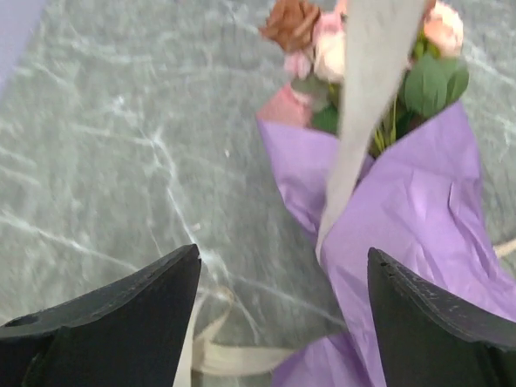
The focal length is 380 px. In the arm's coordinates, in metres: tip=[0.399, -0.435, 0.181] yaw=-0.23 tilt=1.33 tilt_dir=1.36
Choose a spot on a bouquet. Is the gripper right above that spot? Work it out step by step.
Bouquet: at (302, 28)
Spot straight below the gripper: (311, 321)
Offset right in the picture: about 0.002 m
Offset up in the picture: about 0.211 m
Picture right, in the arm's axes = (cos(yaw), sin(yaw)) = (cos(-0.23), sin(-0.23)) = (0.974, -0.228)
Picture up, in the arm's axes = (-sin(yaw), cos(yaw)) = (0.228, 0.974)
Move = offset right * picture right + offset up * picture up = 0.002 * (0.974, -0.228) + 0.211 * (0.228, 0.974) = (0.050, 0.205) m
Goal = tip + move = (0.399, -0.435) + (0.050, 0.205) = (0.449, -0.230) m
Distance to move = sqrt(0.050^2 + 0.205^2) = 0.211 m
Lined up (within 0.02 m)? 0.211 >= 0.02, so no
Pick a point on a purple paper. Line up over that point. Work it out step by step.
Purple paper: at (412, 215)
Spot straight below the gripper: (311, 321)
Offset right in the picture: about 0.070 m
Offset up in the picture: about 0.051 m
Picture right, in the arm's axes = (cos(yaw), sin(yaw)) = (cos(-0.23), sin(-0.23)) = (0.974, -0.228)
Picture up, in the arm's axes = (-sin(yaw), cos(yaw)) = (0.228, 0.974)
Move = offset right * picture right + offset up * picture up = 0.070 * (0.974, -0.228) + 0.051 * (0.228, 0.974) = (0.080, 0.034) m
Goal = tip + move = (0.399, -0.435) + (0.080, 0.034) = (0.479, -0.401) m
Distance to move = sqrt(0.080^2 + 0.034^2) = 0.087 m
Lined up to begin with (within 0.02 m)? 0.087 >= 0.02, so no
